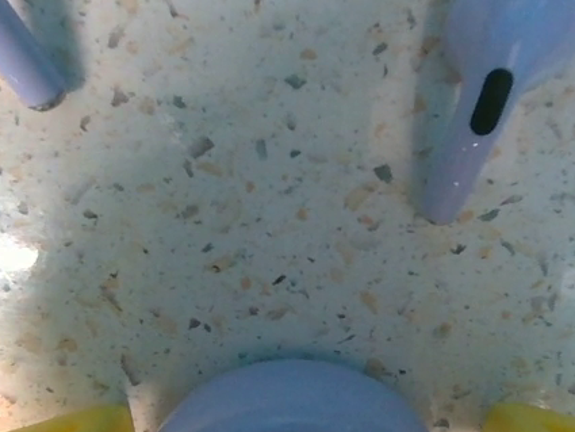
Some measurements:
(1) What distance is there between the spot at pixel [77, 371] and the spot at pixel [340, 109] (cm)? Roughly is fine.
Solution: Approx. 6 cm
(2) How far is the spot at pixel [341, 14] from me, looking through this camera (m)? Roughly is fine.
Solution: Approx. 0.07 m
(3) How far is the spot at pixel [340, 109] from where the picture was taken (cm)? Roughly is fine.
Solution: Approx. 7 cm
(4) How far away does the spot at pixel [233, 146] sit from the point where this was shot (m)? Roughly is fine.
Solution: Approx. 0.07 m
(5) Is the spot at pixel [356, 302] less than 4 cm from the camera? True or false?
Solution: False
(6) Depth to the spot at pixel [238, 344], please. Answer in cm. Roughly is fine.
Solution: Approx. 9 cm
